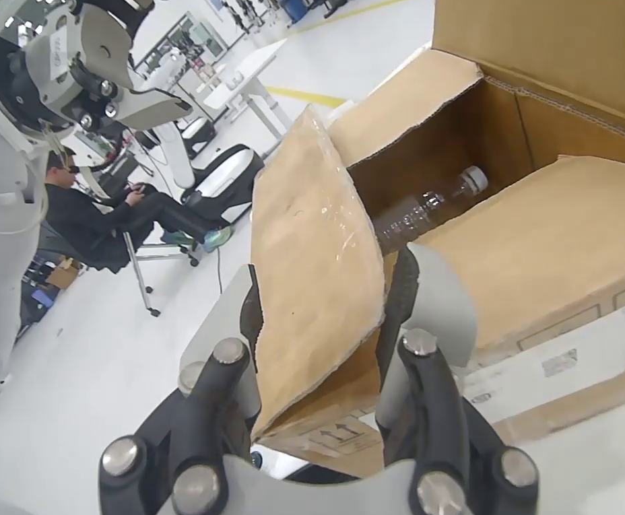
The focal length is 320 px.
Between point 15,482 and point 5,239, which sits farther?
point 15,482

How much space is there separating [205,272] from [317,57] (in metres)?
2.941

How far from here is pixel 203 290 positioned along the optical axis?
211.5 cm

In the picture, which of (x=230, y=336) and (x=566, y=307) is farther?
(x=566, y=307)

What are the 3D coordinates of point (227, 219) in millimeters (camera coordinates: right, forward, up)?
(-624, 2384, 268)

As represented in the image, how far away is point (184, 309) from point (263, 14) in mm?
6505

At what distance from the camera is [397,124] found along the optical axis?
10.19 inches

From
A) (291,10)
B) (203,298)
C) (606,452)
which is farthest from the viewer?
(291,10)

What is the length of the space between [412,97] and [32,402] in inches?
156.48

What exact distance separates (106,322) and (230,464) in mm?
3374

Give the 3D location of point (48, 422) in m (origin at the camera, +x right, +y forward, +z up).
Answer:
(-2.055, 2.418, -1.275)

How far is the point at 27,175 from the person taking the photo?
0.313m

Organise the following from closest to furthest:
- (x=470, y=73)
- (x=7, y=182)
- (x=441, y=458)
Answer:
(x=441, y=458) < (x=470, y=73) < (x=7, y=182)

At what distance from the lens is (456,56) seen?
0.885 feet

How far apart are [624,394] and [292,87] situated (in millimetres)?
4015

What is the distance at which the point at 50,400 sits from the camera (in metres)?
2.636

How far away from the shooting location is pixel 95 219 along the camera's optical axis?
76.05 inches

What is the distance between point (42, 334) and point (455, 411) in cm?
537.1

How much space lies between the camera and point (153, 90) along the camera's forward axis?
0.192 m

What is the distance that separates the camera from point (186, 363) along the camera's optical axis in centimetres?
8.6

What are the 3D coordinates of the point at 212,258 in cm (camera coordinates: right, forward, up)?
(-71.2, 229.8, -1.8)

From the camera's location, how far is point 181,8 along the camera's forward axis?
5951mm

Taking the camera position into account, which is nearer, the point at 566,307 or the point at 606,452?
the point at 566,307
